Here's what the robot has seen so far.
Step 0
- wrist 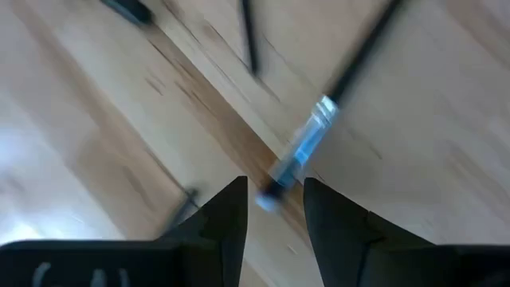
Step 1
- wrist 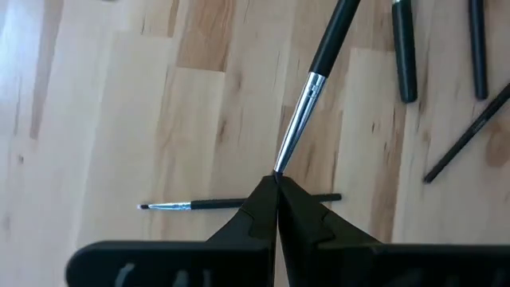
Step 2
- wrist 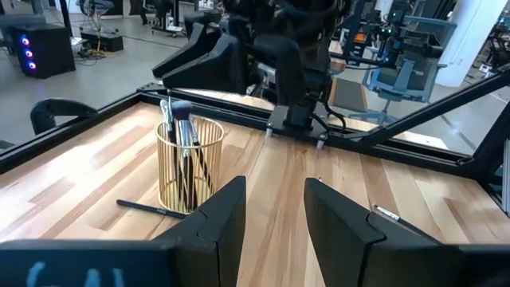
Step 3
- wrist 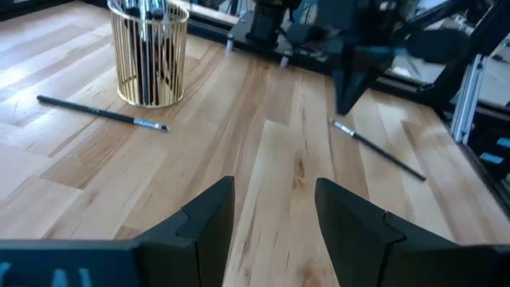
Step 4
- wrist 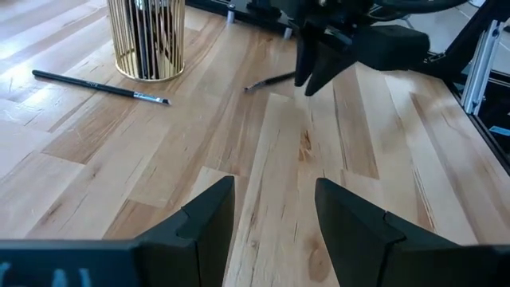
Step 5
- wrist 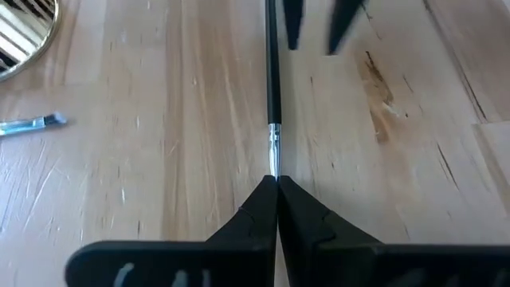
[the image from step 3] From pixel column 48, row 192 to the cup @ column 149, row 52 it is 16.4 cm.
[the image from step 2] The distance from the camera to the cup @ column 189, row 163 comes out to 29.7 cm.
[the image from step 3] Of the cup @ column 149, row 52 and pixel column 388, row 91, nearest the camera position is the cup @ column 149, row 52.
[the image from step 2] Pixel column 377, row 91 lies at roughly 256.1 cm from the camera.
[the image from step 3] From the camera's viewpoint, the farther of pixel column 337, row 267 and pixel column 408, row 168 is pixel column 408, row 168.
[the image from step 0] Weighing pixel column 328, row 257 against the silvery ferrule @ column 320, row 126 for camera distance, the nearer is pixel column 328, row 257.
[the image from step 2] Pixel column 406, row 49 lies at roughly 139.7 cm from the camera.
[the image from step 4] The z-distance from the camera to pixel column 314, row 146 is 28.4 cm.
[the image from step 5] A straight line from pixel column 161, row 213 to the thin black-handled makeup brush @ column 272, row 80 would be 6.7 cm long.
